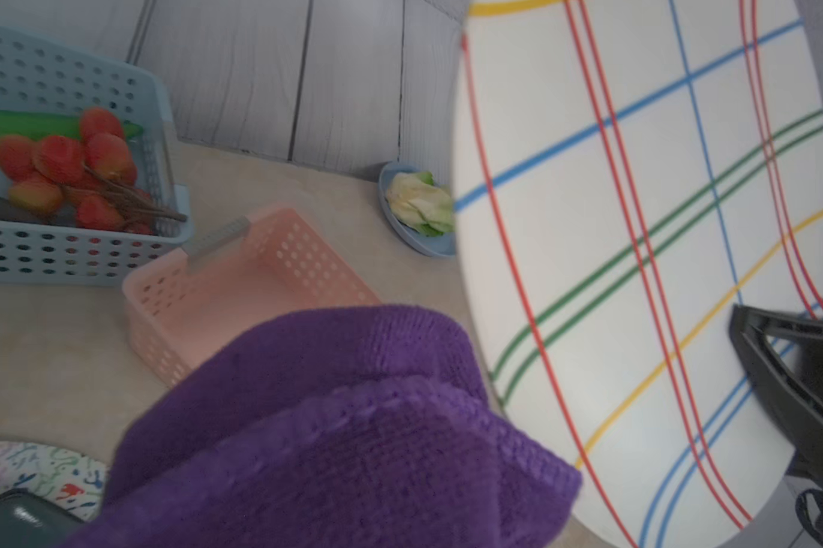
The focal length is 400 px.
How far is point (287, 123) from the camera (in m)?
0.61
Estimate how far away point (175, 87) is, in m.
0.48
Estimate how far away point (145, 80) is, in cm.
42.1
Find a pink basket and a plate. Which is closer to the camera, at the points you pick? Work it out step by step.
Pink basket: at (183, 312), depth ≈ 41.7 cm
Plate: at (643, 125), depth ≈ 14.3 cm
Depths: 14.3 < 41.7
Answer: plate
